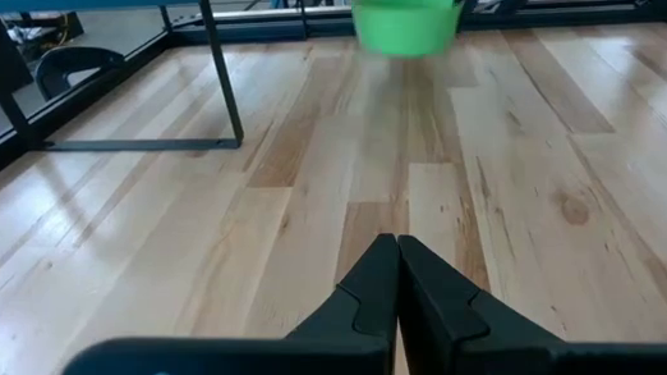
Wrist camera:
- the spot at (x=316, y=174) distance to camera: 0.333 m
- the spot at (x=599, y=288) z-depth: 0.214 m
- the spot at (x=357, y=218) → the spot at (x=599, y=288) length: 0.151 m
- viewer distance to the spot at (x=78, y=286): 0.264 m
- farther target (the spot at (x=579, y=310), the spot at (x=67, y=36)): The spot at (x=67, y=36)
- real distance the spot at (x=78, y=286) to the spot at (x=67, y=36): 3.721 m
